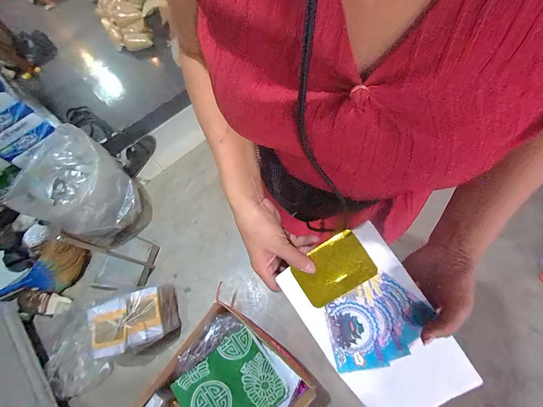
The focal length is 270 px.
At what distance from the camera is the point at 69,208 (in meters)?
1.070

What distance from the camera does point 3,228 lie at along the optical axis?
4.520ft

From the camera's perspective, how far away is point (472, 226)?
32.3 cm

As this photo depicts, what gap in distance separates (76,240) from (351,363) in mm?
1293

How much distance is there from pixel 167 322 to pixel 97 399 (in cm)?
40.2

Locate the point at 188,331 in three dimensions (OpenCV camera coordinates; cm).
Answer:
(-35.9, 55.4, 115.7)

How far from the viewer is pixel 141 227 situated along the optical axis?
1353 millimetres

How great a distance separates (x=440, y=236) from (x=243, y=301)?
3.175ft

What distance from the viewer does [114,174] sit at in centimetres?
124.7

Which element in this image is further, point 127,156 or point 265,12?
point 127,156

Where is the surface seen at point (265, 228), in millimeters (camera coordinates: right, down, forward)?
(-7, 31, 329)

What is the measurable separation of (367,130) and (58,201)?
1305 millimetres

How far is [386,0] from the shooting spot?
0.132 m

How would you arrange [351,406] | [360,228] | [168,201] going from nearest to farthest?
[360,228], [351,406], [168,201]

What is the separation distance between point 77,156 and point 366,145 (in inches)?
53.08

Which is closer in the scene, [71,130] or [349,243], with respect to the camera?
[349,243]

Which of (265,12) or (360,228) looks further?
(360,228)

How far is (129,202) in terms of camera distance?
123.7cm

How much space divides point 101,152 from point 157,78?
1.068 metres

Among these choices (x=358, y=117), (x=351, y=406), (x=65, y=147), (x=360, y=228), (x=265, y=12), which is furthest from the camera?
(x=65, y=147)

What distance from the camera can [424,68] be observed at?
0.145 meters

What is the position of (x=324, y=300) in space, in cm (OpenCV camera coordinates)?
(6.7, 12.5, 34.3)

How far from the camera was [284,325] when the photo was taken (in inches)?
42.91
